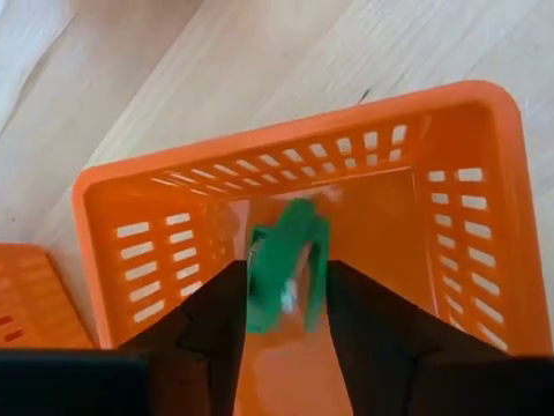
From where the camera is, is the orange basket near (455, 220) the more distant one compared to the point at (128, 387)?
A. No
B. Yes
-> B. Yes
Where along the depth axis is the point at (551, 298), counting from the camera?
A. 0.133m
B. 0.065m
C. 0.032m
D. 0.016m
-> A. 0.133m
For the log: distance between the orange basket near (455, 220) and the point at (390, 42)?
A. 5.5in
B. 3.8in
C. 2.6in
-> C. 2.6in
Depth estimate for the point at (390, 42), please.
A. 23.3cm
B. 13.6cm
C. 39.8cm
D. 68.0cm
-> B. 13.6cm
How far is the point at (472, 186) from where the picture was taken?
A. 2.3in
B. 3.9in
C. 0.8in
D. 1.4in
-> B. 3.9in
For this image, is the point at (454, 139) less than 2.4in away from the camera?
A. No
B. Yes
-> A. No
